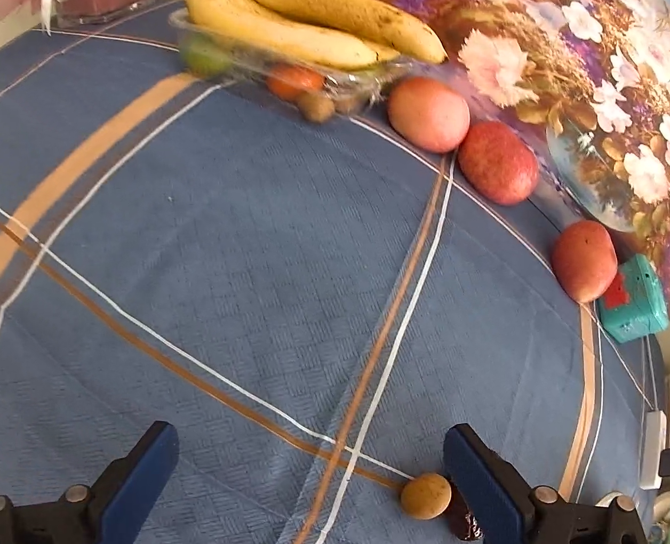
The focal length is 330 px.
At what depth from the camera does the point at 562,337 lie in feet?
0.759

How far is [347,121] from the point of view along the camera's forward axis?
248mm

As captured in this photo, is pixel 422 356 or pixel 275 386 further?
pixel 422 356

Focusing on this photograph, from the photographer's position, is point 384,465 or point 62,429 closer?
point 62,429

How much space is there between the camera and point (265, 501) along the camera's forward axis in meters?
0.115

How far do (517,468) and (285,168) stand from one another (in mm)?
251

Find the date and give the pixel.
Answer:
(463, 521)

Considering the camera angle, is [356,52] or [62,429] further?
[356,52]

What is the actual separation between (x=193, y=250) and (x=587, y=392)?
1.083ft

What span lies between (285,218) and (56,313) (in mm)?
134

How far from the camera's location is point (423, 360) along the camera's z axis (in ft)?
0.577

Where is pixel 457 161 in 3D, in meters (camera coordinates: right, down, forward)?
(0.116, -0.108, 0.284)

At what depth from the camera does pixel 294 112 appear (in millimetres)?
232

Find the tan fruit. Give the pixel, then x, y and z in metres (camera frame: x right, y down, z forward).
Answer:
(426, 494), at (0.046, 0.103, 0.124)

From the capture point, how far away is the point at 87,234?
0.455 feet

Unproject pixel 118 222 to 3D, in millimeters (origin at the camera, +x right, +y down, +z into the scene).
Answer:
(-115, -32, 148)

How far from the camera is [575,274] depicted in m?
0.248

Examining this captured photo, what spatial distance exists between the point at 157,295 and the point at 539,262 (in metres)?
0.304

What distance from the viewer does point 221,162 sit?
18.8 centimetres
